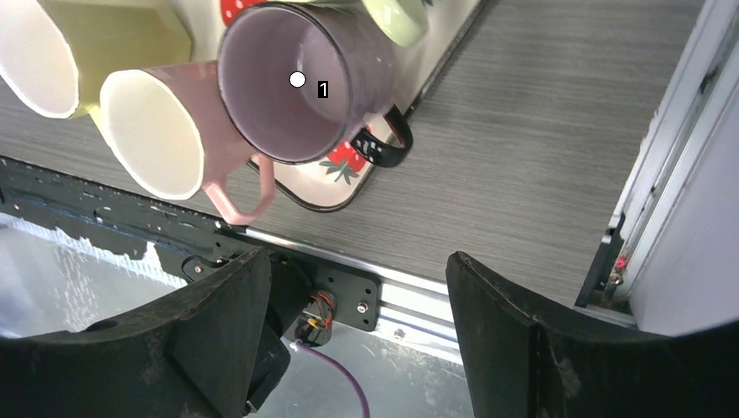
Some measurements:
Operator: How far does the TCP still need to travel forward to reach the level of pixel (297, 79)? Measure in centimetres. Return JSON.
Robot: {"value_cm": 17.8}
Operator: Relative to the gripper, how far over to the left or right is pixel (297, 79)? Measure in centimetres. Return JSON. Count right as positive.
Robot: {"right_cm": -4.7}
